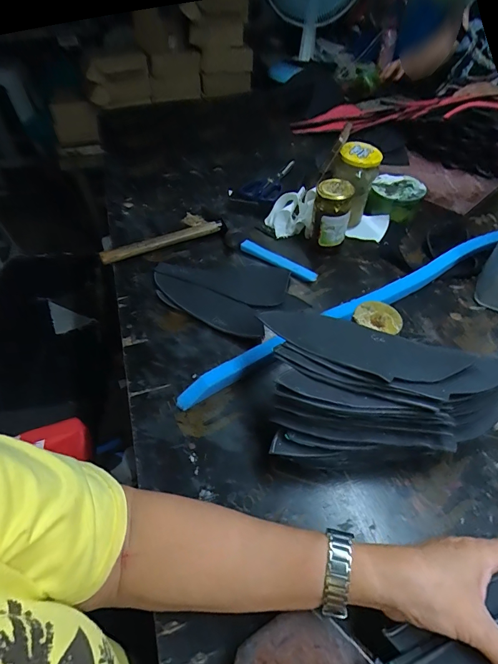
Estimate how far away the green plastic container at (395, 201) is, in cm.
68.0
